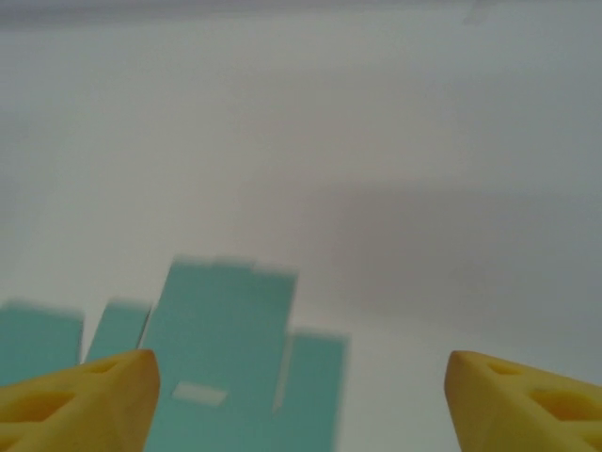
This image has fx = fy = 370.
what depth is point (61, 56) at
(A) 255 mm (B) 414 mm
B
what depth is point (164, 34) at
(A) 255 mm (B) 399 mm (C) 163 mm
B
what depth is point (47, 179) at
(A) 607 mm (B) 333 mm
B
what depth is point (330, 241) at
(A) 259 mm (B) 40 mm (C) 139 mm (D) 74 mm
A
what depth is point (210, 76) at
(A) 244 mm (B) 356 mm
B
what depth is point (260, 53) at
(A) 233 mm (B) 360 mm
B
